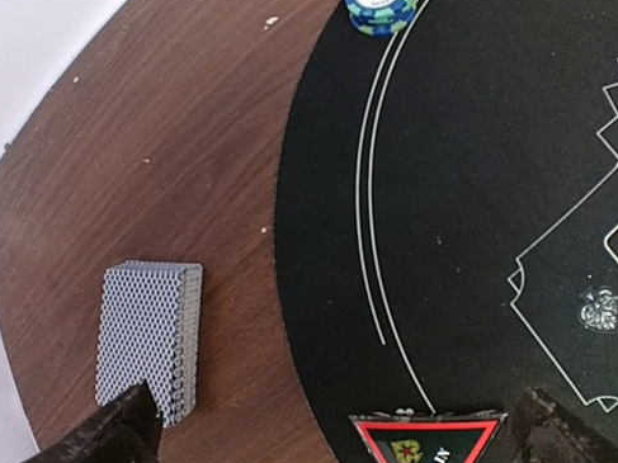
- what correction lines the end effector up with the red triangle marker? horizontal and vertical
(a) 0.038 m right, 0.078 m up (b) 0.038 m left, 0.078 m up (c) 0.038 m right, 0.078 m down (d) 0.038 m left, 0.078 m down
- (c)
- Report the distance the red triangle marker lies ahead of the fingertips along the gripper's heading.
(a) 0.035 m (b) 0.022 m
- (a)
